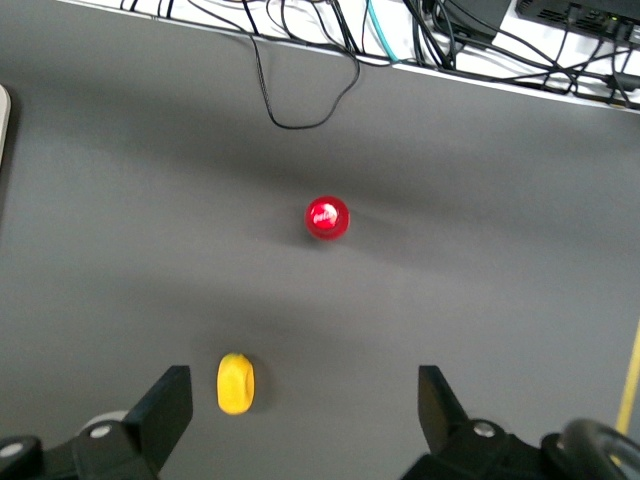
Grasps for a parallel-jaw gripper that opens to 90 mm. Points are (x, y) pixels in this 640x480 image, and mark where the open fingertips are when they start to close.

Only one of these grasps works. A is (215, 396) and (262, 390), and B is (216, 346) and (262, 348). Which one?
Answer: A

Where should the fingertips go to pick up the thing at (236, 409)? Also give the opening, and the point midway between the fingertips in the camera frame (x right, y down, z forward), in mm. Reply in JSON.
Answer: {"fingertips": [[213, 380], [263, 383]], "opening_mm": 70, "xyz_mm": [-120, 199, 538]}

